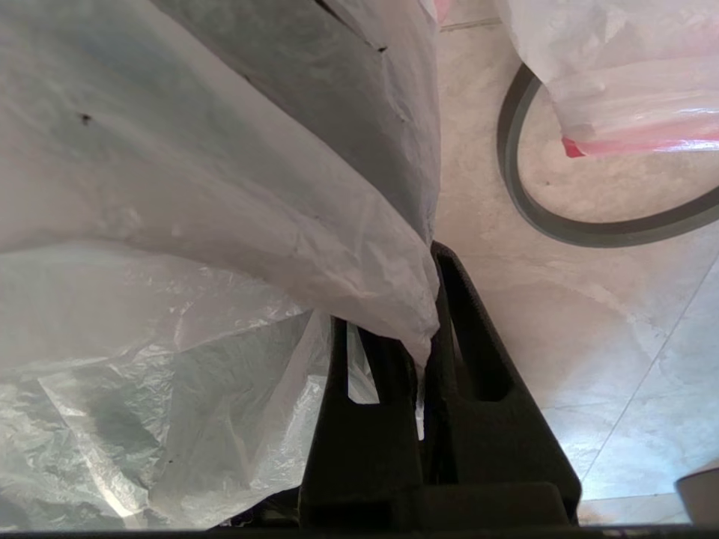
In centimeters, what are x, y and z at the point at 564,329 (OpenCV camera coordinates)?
(24.4, 7.2, 57.2)

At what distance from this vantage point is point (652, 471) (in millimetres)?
959

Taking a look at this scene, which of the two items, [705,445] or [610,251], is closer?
[610,251]

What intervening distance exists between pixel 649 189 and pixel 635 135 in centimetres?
19.4

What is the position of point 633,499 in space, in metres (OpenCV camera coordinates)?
(0.628, 0.528, 1.088)

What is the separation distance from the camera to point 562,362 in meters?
0.63

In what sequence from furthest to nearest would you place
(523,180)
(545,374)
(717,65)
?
(545,374)
(523,180)
(717,65)

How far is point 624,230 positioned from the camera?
0.45 m

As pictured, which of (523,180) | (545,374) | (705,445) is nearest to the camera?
(523,180)

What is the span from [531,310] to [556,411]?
298mm

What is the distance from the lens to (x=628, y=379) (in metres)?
0.68

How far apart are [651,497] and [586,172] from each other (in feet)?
3.42

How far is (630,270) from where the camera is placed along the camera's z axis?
1.621 ft

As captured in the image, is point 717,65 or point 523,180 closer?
point 717,65

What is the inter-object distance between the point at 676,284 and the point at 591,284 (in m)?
0.10

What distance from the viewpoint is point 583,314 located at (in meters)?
0.55

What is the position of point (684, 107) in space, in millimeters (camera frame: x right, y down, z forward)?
(154, -77, 225)

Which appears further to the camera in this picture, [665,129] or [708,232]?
[708,232]

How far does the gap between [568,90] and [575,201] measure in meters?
0.18

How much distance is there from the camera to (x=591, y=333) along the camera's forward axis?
1.915ft

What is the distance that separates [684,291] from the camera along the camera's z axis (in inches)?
20.75

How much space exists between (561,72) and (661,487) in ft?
3.72

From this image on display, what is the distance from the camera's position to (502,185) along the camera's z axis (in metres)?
0.37
